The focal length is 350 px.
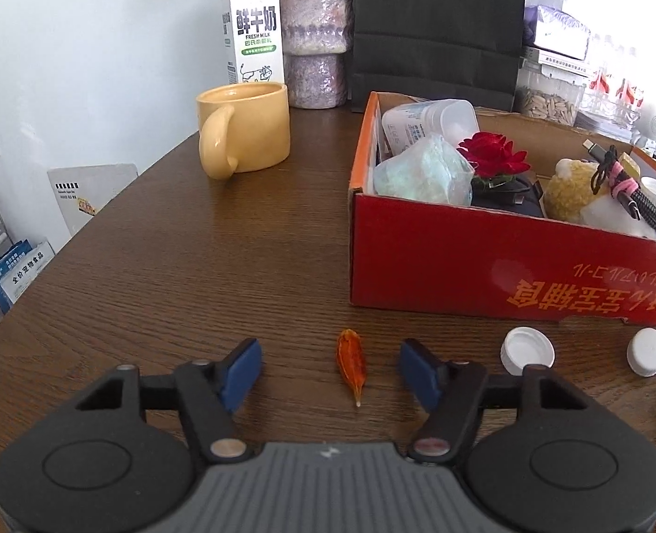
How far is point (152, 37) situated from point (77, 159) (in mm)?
453

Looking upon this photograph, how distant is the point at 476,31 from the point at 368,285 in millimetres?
445

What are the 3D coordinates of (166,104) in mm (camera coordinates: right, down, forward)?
(-353, -350, 641)

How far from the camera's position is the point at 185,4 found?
0.493 m

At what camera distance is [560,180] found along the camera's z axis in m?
0.213

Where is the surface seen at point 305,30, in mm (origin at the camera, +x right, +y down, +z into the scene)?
(-34, -340, 417)

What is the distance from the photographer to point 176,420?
0.135 meters

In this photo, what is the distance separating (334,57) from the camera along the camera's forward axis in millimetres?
464

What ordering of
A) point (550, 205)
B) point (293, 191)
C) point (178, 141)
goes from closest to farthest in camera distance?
point (550, 205), point (293, 191), point (178, 141)

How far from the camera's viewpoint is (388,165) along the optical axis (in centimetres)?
19.7

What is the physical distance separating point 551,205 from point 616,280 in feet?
0.327

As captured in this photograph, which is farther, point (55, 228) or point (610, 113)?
point (55, 228)

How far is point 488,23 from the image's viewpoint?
0.367 metres

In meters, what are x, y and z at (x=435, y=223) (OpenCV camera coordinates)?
(0.046, -0.018, 0.143)

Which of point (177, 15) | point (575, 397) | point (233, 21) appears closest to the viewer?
point (575, 397)

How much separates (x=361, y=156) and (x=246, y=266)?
10.0 cm

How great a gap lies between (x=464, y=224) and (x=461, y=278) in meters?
0.033

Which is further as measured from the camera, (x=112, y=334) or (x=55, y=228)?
(x=55, y=228)

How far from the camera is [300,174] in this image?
32.1 cm

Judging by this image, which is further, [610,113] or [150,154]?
[150,154]

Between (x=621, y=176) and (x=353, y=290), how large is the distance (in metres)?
0.205

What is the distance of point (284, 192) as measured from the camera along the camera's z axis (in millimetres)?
293

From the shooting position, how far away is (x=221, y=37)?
532 millimetres
